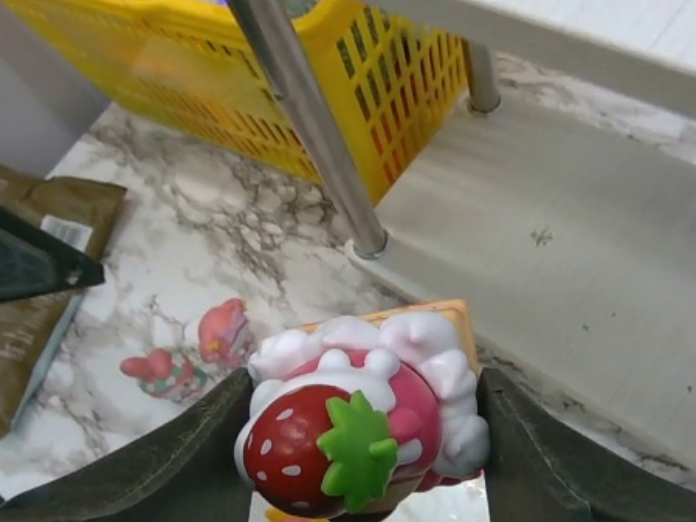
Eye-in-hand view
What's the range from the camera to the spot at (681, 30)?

about 14.5 cm

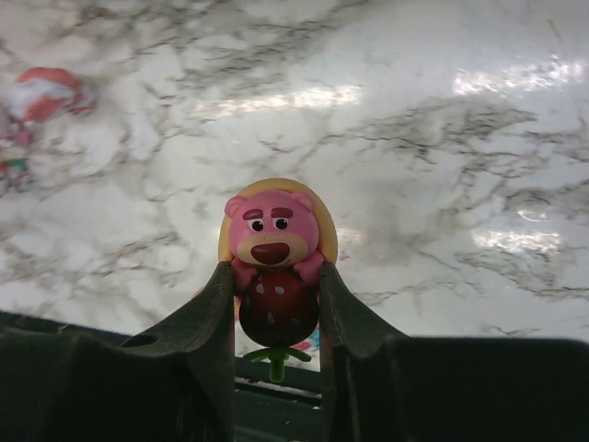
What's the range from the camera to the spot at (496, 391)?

about 3.1 cm

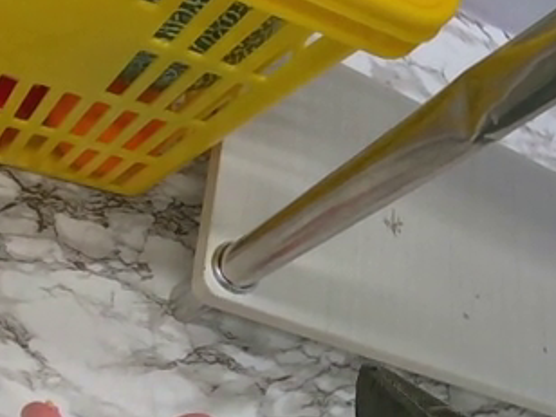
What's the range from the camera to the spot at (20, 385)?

about 36.6 cm

